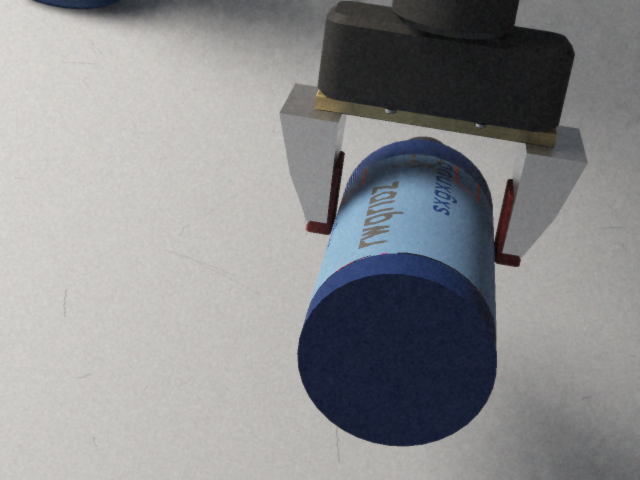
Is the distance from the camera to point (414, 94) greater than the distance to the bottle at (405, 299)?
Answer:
yep
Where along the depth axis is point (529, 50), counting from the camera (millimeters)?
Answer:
roughly 388 mm
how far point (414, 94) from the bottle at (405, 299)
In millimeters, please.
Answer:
roughly 90 mm
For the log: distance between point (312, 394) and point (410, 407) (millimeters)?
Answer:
roughly 33 mm
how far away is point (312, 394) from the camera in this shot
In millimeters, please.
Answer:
roughly 367 mm
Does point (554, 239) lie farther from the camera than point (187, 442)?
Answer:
yep
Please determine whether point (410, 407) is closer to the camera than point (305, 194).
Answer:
yep
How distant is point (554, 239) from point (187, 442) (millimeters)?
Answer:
roughly 305 mm
